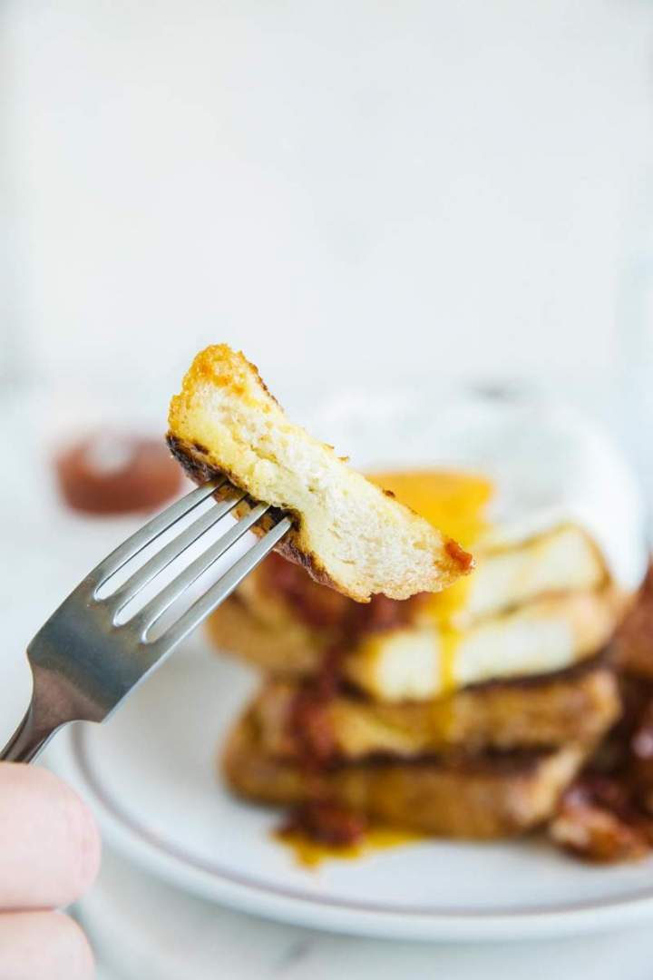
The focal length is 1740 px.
length (the toasted bread slice seen at (425, 645)) ... 4.4in.
distance from camera to the fork tine seen at (219, 590) ... 12.3in.
distance camera to the toasted bread slice seen at (425, 645) ... 19.5in.
